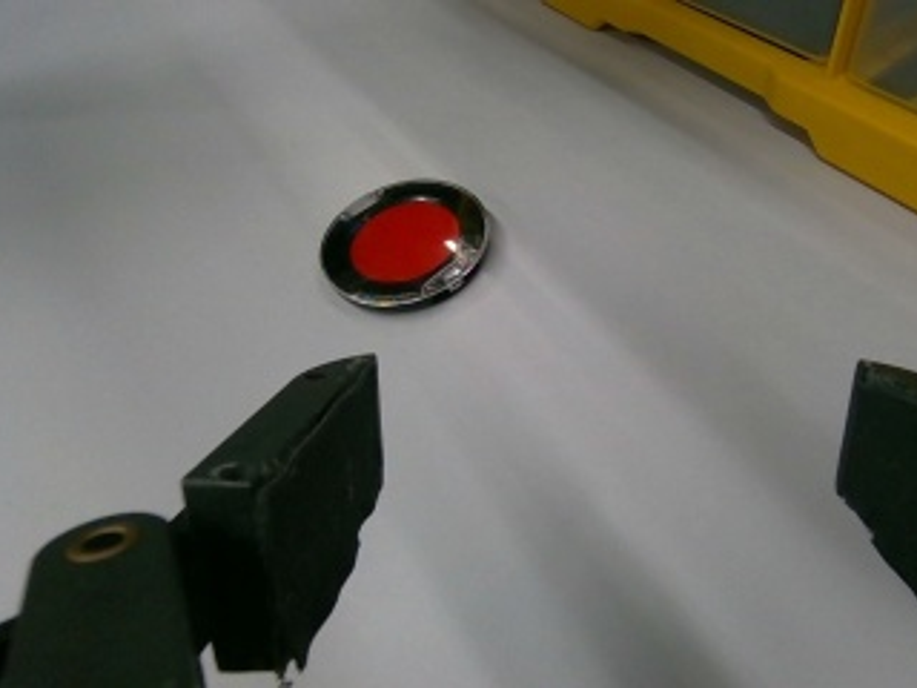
Is the breadth of the disc smaller than 5.6 inches? (yes/no)

yes

From this vantage point, how far off is the disc in inches? Roughly is fine.

9

